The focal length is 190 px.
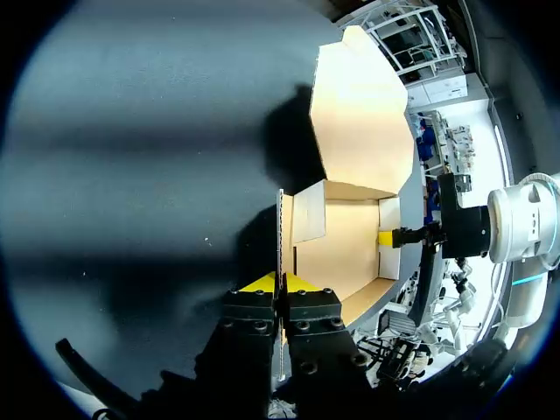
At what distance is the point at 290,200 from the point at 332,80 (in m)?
0.106

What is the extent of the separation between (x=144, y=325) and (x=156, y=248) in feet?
0.214

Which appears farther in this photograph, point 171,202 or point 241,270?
point 241,270

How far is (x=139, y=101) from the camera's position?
0.297 ft

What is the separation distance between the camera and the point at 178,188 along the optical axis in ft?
0.370

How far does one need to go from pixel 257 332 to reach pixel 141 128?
5.61 inches

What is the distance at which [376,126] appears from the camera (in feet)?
0.536

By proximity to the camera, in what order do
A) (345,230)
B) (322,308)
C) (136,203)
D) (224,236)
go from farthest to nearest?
(345,230), (224,236), (136,203), (322,308)

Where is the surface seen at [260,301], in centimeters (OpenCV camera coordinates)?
(-1.0, 4.3, 7.5)

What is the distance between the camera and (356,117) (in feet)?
0.458

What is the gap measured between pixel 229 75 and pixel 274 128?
68mm

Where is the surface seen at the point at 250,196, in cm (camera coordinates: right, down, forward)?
(-2.4, -0.7, 14.6)

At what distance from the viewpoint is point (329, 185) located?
5.88 inches

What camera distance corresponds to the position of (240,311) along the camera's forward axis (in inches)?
2.75

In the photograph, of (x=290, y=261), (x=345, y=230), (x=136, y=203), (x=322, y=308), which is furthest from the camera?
(x=345, y=230)

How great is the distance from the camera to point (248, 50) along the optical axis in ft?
0.479

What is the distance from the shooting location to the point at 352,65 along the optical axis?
4.64 inches

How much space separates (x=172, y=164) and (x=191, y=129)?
0.030 metres

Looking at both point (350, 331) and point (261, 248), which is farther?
point (350, 331)

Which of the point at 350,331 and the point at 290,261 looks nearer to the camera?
the point at 290,261

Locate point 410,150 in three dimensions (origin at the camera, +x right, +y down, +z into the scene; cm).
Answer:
(21.5, -9.0, 24.3)

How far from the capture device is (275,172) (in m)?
0.160

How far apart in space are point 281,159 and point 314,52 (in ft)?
0.702
